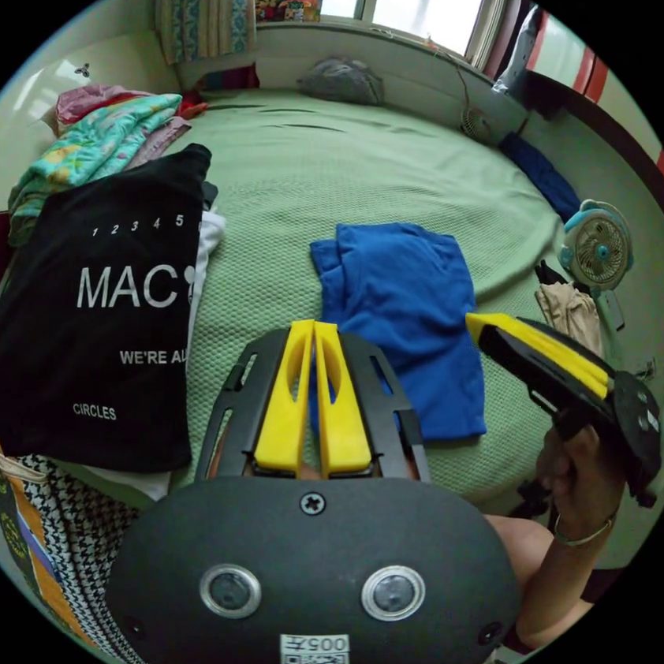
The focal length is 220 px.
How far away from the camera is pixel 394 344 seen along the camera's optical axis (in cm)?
27.6

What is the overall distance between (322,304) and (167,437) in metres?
0.246

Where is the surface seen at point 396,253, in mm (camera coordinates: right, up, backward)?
(98, 118, -317)

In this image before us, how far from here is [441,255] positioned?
345 millimetres

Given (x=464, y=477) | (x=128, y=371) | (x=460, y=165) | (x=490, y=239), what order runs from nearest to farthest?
(x=128, y=371), (x=464, y=477), (x=490, y=239), (x=460, y=165)

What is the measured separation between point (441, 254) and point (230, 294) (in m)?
0.343

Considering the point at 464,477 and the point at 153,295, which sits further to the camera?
the point at 464,477

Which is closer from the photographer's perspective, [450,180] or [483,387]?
[483,387]

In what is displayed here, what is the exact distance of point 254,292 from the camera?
286 millimetres

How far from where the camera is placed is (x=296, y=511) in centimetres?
4.4

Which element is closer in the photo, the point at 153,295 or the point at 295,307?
the point at 153,295

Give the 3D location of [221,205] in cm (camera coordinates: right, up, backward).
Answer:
(-19.9, 23.5, -33.9)

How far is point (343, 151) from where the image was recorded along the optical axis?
0.480 m

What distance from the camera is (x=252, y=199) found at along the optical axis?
1.155ft

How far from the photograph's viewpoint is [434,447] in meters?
0.254

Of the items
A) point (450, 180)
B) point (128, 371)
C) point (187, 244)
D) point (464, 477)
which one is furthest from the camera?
point (450, 180)

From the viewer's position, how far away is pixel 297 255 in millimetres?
320

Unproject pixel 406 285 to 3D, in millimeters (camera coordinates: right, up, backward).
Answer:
(106, 67, -303)

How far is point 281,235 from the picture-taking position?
32.7 centimetres

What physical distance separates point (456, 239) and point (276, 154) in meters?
0.467

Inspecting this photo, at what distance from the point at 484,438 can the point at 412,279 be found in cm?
26.5

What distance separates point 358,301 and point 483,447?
0.943 feet

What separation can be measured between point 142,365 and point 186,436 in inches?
3.95
